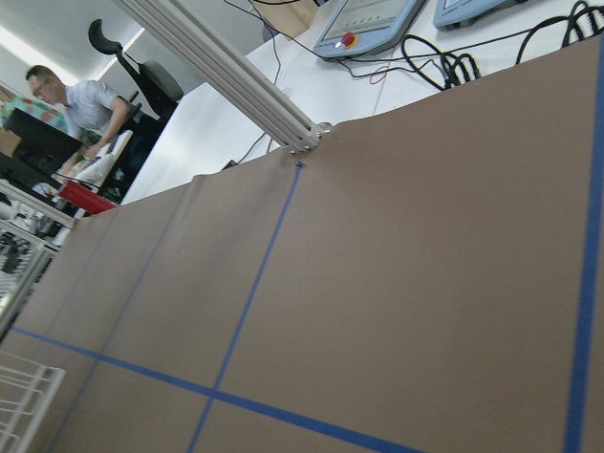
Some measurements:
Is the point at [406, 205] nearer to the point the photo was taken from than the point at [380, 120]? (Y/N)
Y
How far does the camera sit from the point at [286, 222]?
Depth: 63.9 centimetres.
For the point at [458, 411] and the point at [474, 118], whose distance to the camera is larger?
The point at [474, 118], by depth.
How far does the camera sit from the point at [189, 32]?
Approximately 54.3 centimetres.
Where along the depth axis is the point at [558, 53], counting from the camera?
It's roughly 44.2 centimetres from the lens.
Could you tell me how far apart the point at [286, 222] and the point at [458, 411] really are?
Roughly 36.4 centimetres in a straight line.
